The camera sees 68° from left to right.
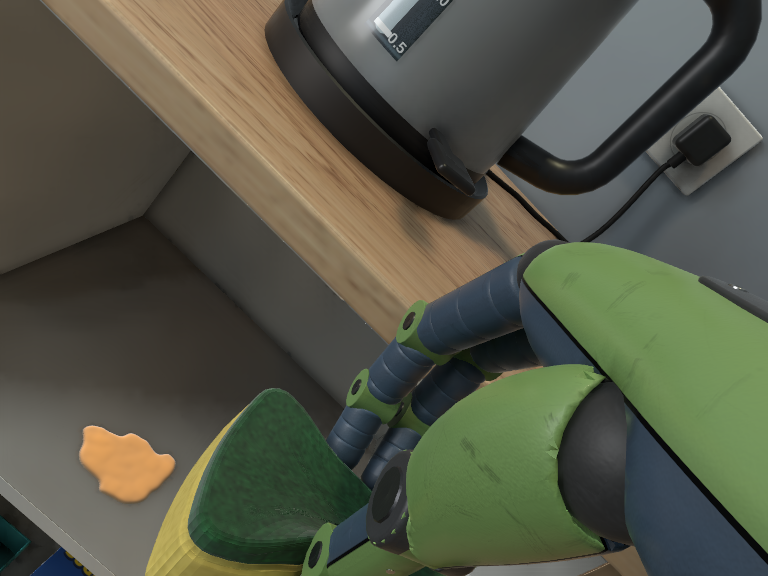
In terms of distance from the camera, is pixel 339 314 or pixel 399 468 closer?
pixel 399 468

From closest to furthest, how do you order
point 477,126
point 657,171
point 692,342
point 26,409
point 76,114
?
point 692,342 → point 477,126 → point 76,114 → point 26,409 → point 657,171

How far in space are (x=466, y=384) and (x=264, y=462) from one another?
0.070 metres

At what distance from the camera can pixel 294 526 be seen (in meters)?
0.159

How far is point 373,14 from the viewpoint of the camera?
29.4cm

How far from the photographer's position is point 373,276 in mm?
242

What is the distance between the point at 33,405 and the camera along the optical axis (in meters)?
0.481

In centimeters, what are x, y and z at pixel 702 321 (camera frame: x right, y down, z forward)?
(4.2, 0.4, 7.5)

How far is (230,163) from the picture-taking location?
0.782 feet

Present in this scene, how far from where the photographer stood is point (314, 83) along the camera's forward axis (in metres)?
0.301

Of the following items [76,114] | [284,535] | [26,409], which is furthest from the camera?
[26,409]

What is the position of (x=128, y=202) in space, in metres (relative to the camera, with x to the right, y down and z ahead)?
(-0.296, -0.099, 0.654)

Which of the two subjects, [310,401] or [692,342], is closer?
[692,342]

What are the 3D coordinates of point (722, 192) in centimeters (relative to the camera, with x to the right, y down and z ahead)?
(34.8, -9.8, 58.0)

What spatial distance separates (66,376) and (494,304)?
0.501 meters

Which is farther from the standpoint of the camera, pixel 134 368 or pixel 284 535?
pixel 134 368

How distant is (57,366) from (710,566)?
1.875 ft

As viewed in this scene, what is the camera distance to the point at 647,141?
1.123ft

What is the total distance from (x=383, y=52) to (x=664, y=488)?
0.277 m

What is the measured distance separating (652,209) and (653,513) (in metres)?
0.607

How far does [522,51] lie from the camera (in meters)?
0.295

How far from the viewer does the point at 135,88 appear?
23.6 centimetres

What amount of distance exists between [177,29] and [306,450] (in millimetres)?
196
